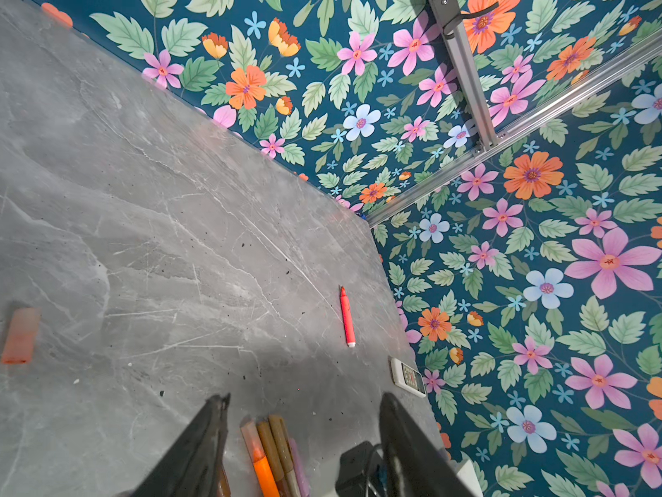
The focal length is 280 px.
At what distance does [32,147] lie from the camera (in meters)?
0.247

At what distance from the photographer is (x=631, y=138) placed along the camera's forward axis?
26.32 inches

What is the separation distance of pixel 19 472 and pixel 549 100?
105.8cm

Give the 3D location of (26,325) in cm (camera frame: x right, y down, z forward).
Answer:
(-23.7, 5.6, 19.5)

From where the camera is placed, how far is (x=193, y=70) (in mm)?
444

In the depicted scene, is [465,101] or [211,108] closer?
[211,108]

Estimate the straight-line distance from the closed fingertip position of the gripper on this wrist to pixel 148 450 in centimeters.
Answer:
22.9

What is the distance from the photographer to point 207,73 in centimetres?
45.4

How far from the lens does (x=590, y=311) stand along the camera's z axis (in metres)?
0.653

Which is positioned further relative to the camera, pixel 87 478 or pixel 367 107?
pixel 367 107

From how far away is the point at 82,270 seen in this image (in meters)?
0.239

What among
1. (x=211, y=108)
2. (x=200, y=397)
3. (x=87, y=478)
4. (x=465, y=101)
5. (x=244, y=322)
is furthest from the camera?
(x=465, y=101)

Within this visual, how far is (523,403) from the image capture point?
68.9cm

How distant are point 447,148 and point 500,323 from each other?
455 millimetres

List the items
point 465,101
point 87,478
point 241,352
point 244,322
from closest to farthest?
point 87,478 → point 241,352 → point 244,322 → point 465,101

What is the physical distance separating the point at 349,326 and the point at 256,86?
1.507 ft

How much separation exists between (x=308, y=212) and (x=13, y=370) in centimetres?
51.4

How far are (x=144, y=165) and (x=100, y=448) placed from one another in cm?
29.2

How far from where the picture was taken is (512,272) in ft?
2.460

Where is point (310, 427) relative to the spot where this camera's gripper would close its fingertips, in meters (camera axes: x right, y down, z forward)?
(-0.021, 0.181, 0.287)

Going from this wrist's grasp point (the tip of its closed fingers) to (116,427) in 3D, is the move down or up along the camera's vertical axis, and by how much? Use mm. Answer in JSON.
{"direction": "down", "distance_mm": 88}

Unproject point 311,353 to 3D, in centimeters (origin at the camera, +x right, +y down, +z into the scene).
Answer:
(-3.4, 15.9, 44.8)

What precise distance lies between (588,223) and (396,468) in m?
0.829

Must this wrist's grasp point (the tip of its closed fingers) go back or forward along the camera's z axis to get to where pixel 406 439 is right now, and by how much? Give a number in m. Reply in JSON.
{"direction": "back", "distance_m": 0.021}

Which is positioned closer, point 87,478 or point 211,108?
point 87,478

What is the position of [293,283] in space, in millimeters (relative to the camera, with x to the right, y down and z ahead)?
(-69, 58, 488)

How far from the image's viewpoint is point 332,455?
393 mm
